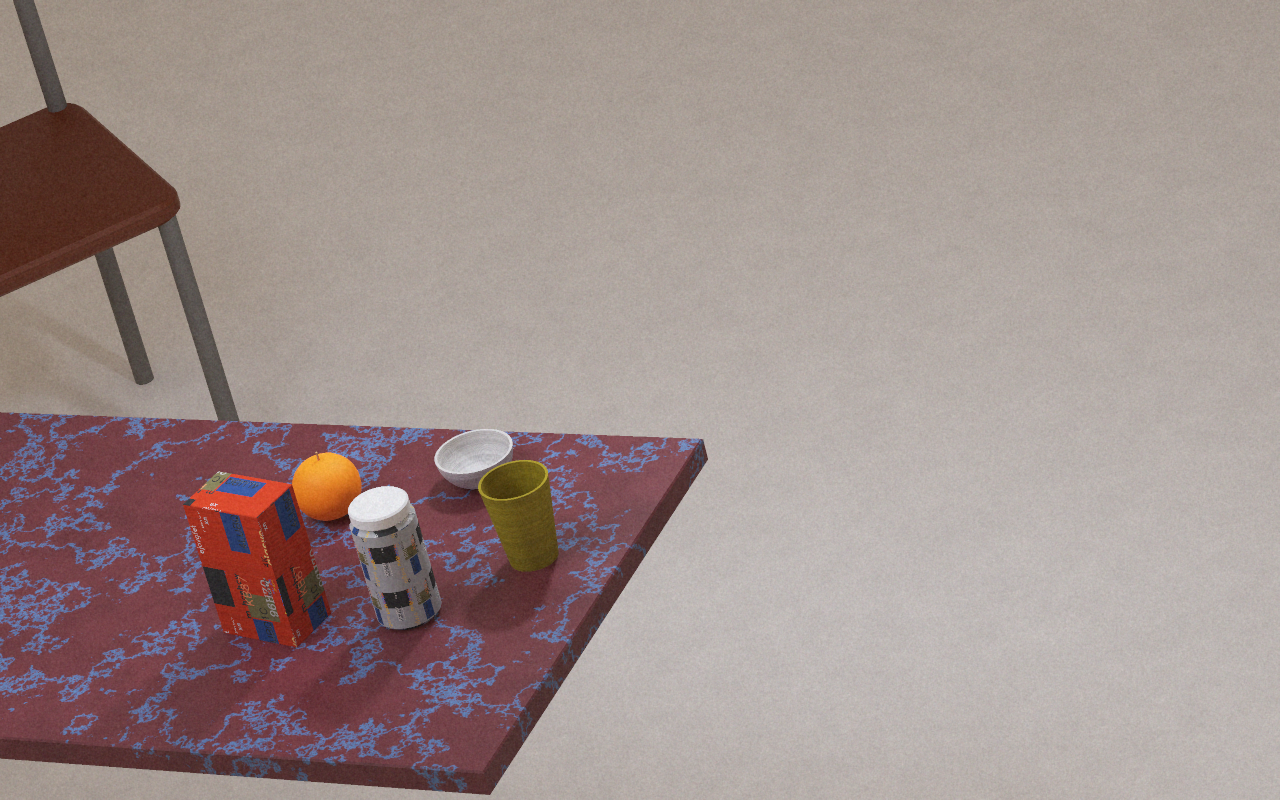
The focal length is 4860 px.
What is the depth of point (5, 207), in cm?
662.6
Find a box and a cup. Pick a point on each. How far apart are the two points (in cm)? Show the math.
Box: at (257, 558), depth ≈ 499.9 cm
Cup: at (522, 513), depth ≈ 502.5 cm
Gap across the image ≈ 27.6 cm
Depth gap = 502.5 − 499.9 = 2.6 cm
Distance = √(gap across the image² + depth gap²) = √(27.6² + 2.6²) = 27.7 cm
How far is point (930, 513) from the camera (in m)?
6.332
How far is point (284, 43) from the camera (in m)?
7.931
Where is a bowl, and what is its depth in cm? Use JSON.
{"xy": [473, 456], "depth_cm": 527.1}
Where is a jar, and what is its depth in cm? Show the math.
Position in the image: (394, 558)
Edges: (373, 488), (414, 627)
Size in pixels = √((414 − 373)² + (627 − 488)²) = 145 px
Physical size ≈ 15.2 cm
Distance from the camera = focal length × physical size / size in pixels = 4860 × 15.2 / 145 = 509.5 cm
